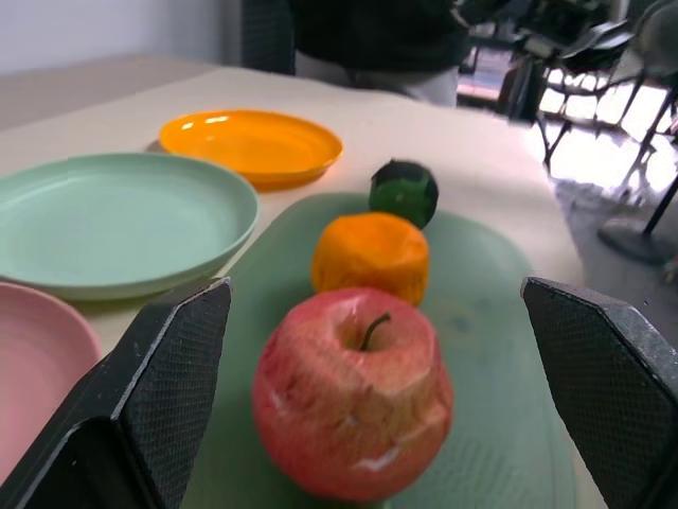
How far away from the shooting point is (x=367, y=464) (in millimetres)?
127

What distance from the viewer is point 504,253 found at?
0.342 metres

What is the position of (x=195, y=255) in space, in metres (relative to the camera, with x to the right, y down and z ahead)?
(-0.101, -0.001, 0.290)

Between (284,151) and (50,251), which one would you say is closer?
(50,251)

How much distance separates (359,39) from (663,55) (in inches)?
24.29

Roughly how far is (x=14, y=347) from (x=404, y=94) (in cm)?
85.4

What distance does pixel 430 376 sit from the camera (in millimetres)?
140

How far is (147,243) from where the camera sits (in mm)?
296

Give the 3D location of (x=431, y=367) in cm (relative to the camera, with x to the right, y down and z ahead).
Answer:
(3.1, 3.8, 14.2)

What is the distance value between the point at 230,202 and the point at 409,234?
17.1 cm

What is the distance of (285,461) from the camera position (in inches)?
5.39

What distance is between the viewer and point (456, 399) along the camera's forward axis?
8.42 inches

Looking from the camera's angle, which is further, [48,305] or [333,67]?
[333,67]

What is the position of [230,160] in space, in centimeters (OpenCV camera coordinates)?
(-11.5, -10.0, 43.7)

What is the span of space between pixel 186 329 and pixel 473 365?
19.6cm

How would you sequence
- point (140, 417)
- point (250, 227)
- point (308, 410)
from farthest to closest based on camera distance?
point (250, 227), point (308, 410), point (140, 417)

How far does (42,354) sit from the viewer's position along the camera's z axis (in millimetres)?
198

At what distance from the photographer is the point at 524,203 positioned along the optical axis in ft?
1.454

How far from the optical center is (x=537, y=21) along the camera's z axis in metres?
0.294

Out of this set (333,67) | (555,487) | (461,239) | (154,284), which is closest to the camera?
(555,487)

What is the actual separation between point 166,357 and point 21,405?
16.3 cm

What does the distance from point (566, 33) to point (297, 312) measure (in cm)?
27.9

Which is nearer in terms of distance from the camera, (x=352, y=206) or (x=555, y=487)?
(x=555, y=487)
